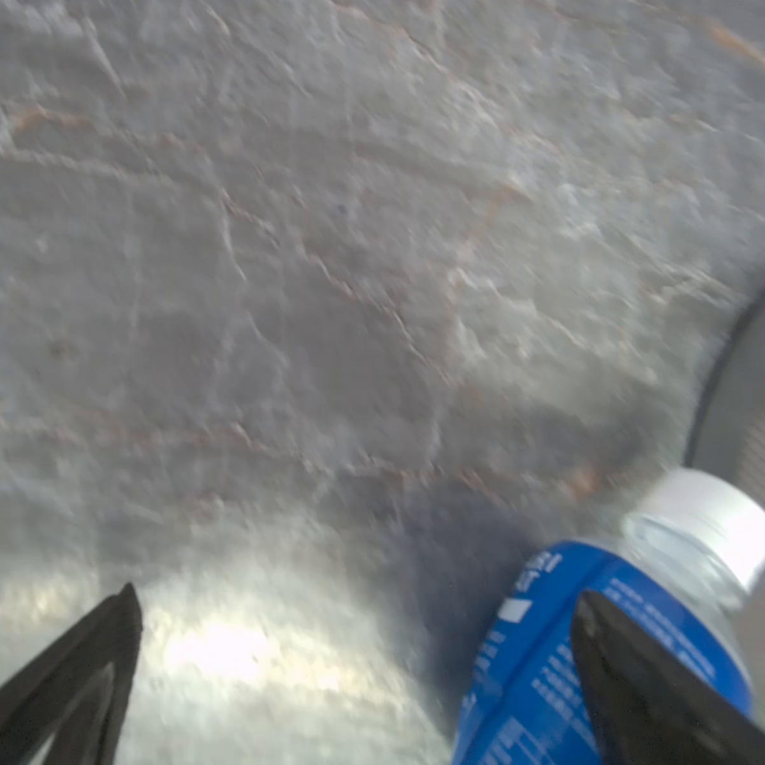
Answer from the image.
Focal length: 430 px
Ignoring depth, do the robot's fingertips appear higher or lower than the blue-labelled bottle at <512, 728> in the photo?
higher
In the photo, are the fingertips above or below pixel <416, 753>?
above
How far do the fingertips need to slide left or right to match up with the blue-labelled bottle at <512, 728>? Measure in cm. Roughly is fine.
right 4
